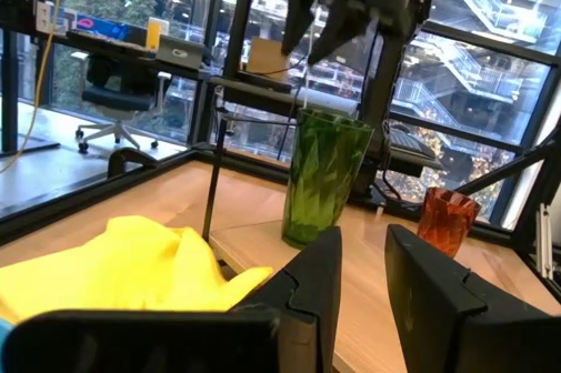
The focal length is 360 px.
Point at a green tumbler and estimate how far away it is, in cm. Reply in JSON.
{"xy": [331, 134], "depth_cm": 39.7}
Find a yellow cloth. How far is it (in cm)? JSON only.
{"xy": [146, 266], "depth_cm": 33.1}
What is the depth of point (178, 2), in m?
2.510
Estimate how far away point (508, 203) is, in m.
2.051
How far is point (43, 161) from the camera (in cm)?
172.8
